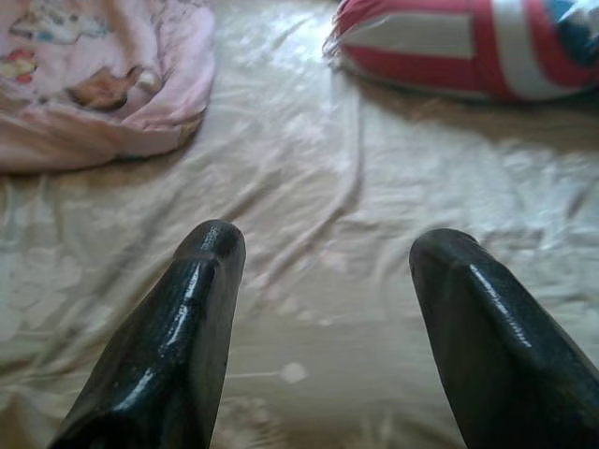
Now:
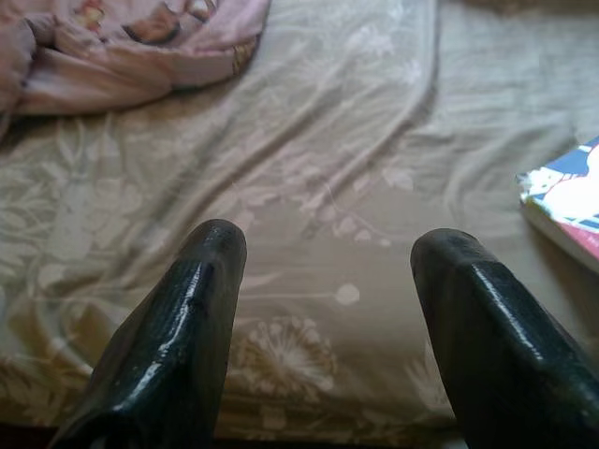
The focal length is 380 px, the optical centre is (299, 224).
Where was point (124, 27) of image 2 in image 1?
[65, 90]
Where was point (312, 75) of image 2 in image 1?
[253, 156]
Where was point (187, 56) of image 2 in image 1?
[136, 131]
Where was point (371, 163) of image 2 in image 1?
[309, 245]
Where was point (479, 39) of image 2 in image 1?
[394, 139]
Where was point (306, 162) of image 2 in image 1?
[251, 241]
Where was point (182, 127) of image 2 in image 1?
[124, 197]
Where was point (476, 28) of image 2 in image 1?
[391, 129]
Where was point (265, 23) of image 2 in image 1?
[208, 101]
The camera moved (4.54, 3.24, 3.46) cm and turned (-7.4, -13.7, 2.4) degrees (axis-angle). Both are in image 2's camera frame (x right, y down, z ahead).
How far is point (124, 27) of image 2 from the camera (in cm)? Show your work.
In image 1: (65, 90)
Lens distortion: small
With the camera's turn undone = (65, 90) rotated by (7.4, 13.7, -2.4) degrees = (162, 58)
Parallax in x = 162 − 124 = 38 px
Pixels from centre = 162 − 299 = -137 px
Depth = (focal length × move right − pixels from centre × move ahead) / parallax = (380 × 4.54 − (-137) × 3.46) / 38 = (1725.2 − (-474.02)) / 38 = 2199.22 / 38 = 57.9 cm
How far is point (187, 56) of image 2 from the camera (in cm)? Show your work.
In image 1: (136, 131)
Lens distortion: small
With the camera's turn undone = (136, 131) rotated by (7.4, 13.7, -2.4) degrees = (227, 91)
Parallax in x = 227 − 187 = 40 px
Pixels from centre = 227 − 299 = -72 px
Depth = (focal length × move right − pixels from centre × move ahead) / parallax = (380 × 4.54 − (-72) × 3.46) / 40 = (1725.2 − (-249.12)) / 40 = 1974.32 / 40 = 49.4 cm
